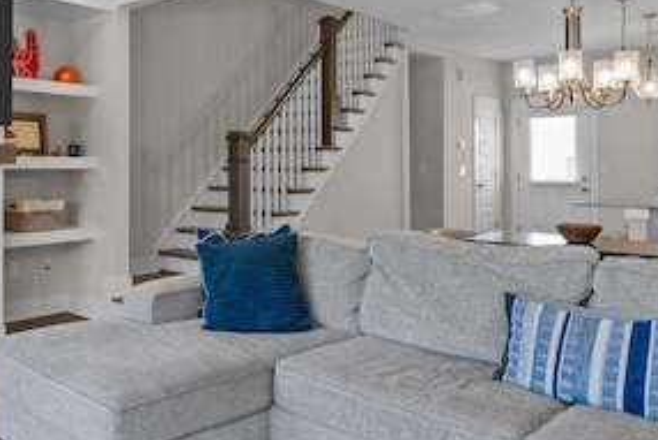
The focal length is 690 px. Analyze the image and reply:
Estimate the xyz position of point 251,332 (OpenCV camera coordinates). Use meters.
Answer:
(-0.35, 0.48, 3.01)

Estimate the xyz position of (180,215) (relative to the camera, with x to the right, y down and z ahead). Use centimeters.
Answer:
(-135, -5, 612)

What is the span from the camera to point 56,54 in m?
4.99

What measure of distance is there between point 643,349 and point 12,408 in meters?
2.21

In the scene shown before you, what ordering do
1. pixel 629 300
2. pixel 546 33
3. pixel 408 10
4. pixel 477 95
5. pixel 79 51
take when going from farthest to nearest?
pixel 477 95 → pixel 546 33 → pixel 408 10 → pixel 79 51 → pixel 629 300

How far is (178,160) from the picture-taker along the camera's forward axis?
19.9 feet

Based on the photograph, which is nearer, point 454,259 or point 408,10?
point 454,259

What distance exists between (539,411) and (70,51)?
13.8ft

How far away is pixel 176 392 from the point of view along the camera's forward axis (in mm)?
2316

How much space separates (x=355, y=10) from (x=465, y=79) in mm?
2989

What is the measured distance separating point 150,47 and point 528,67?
2.95 m

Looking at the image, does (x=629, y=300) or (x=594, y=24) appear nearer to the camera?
(x=629, y=300)

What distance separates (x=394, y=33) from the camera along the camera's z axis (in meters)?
7.73

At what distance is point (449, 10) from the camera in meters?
6.79

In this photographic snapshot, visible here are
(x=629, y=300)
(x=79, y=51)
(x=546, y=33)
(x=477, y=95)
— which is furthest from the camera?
(x=477, y=95)

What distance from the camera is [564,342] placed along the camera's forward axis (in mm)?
2545

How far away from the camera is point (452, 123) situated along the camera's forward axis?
9053 millimetres

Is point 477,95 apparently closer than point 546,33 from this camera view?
No

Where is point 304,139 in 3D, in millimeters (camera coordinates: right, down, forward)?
(-256, -763, 6501)

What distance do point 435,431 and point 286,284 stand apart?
1086mm

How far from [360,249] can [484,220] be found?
7001 millimetres

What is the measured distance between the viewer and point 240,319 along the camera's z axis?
303 cm

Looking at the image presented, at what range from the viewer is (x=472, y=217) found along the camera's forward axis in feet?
31.6
